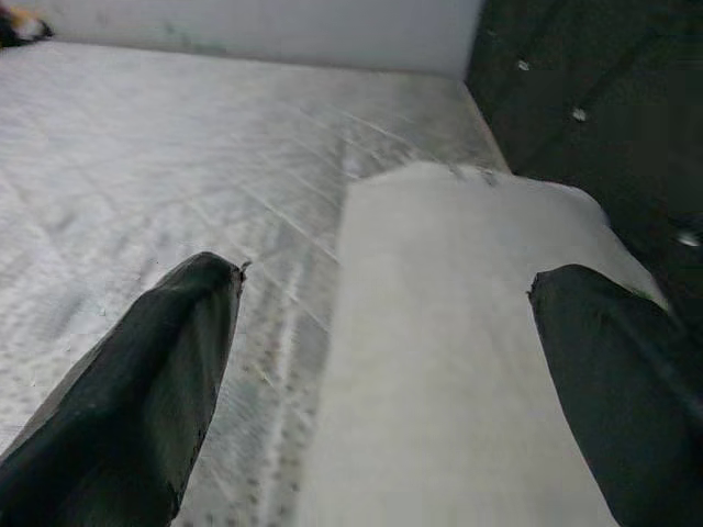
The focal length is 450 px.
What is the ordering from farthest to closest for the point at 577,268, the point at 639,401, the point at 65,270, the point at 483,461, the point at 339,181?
the point at 339,181
the point at 65,270
the point at 483,461
the point at 577,268
the point at 639,401

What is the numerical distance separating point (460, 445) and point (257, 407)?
0.799ft

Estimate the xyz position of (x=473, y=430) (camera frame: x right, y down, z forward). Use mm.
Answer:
(77, 108, 282)

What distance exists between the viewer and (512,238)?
42.6 cm

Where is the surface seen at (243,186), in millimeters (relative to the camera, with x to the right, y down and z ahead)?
(-187, -127, 768)

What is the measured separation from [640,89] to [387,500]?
0.509 metres

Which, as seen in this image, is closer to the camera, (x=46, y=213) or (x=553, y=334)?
(x=553, y=334)

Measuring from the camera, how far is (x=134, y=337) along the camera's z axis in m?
0.064

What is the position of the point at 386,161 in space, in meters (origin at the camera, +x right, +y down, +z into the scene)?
(0.067, -0.192, 0.874)

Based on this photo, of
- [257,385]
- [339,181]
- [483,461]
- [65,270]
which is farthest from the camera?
[339,181]

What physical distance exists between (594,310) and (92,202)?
2.522 feet

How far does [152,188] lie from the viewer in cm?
73.8

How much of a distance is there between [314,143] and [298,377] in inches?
22.07

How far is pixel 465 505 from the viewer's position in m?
0.252

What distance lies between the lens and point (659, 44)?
47.7 cm

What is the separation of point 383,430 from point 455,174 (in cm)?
37.3

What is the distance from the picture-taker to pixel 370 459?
29.3cm

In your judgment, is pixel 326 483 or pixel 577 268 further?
pixel 326 483

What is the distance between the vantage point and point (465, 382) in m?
0.308

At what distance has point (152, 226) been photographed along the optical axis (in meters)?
0.662

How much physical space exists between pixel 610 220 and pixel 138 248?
616 millimetres

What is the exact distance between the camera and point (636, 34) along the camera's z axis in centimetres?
51.5

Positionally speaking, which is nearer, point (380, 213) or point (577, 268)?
point (577, 268)
